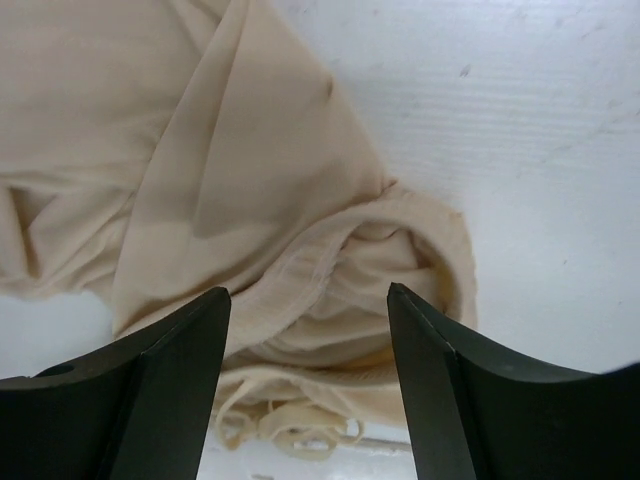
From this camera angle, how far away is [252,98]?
0.17 meters

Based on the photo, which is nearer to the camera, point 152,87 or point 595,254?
point 152,87

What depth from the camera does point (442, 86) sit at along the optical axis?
16.5cm

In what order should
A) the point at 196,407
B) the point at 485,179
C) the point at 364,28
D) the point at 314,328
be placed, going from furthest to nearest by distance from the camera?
the point at 314,328
the point at 485,179
the point at 364,28
the point at 196,407

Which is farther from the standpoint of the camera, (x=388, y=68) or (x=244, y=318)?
(x=244, y=318)

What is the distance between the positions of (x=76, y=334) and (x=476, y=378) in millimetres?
263

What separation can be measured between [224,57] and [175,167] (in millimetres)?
55

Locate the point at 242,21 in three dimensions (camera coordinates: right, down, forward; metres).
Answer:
(-0.032, -0.088, 0.157)

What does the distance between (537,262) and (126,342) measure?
190mm

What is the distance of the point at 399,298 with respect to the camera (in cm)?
13.1

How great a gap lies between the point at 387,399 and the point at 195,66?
0.19m

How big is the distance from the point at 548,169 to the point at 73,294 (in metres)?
0.27

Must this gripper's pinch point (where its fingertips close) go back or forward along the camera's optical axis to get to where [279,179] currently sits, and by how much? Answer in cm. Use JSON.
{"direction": "forward", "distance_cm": 3.6}

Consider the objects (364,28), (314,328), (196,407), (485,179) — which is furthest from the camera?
(314,328)

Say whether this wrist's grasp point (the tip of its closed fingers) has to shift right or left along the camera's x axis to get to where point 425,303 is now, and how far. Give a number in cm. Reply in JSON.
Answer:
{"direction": "right", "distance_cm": 3.6}

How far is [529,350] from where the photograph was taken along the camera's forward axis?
0.746 ft

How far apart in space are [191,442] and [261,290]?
9.6 cm

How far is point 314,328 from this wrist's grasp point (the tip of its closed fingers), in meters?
0.06

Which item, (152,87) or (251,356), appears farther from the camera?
(251,356)

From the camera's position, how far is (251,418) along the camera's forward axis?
0.810 feet

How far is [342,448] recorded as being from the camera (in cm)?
27.9

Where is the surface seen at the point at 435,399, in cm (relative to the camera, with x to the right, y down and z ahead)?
(2.6, 3.5, 8.9)

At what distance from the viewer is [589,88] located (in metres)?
0.16

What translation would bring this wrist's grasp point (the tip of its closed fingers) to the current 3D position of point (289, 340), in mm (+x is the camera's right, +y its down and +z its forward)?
(-12, 32, 58)

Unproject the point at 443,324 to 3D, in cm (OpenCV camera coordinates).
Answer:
(3.1, 2.1, 10.0)

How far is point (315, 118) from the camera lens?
17.3cm

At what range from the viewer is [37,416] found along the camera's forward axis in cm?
5.1
